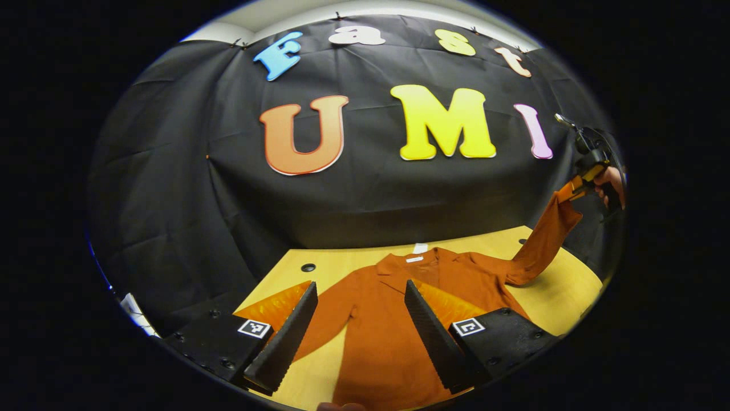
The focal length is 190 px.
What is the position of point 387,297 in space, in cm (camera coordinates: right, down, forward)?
(5.7, 23.8, 39.1)

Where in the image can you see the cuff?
(563, 196)

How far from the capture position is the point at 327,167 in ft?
1.774

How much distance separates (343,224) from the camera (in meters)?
0.610

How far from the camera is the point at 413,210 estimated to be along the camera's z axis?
1.880 ft

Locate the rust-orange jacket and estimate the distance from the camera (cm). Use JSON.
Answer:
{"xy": [393, 319], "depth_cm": 31.0}

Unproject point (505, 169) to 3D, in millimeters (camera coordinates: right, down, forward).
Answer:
(483, -158, 472)

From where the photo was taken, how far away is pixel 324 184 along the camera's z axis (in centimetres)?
55.7

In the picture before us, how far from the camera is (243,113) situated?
19.19 inches

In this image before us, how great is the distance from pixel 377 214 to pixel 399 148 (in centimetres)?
24.3

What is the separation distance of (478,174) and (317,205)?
1.749 feet

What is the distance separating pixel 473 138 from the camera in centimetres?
46.2

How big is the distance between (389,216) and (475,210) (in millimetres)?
310

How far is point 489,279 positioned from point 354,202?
0.474 meters

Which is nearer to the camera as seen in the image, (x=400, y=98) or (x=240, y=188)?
(x=400, y=98)

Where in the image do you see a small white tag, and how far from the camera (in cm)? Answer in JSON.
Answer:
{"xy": [420, 248], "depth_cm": 61.6}

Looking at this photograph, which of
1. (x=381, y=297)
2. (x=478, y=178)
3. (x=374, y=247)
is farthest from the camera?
(x=374, y=247)

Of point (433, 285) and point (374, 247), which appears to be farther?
point (374, 247)

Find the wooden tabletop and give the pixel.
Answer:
(556,302)

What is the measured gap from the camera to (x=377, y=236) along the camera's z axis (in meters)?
0.632

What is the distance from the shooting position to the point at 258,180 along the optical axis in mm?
546
